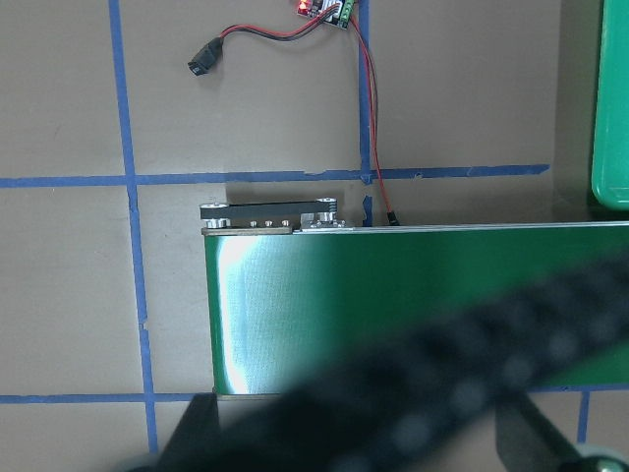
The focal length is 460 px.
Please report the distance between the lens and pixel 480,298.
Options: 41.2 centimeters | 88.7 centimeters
41.2 centimeters
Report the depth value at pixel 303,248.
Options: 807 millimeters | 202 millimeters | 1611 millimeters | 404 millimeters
404 millimeters
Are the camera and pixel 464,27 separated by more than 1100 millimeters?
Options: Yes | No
No
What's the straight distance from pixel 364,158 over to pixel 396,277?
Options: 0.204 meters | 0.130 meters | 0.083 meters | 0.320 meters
0.130 meters
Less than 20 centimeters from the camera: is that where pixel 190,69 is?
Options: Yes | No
No
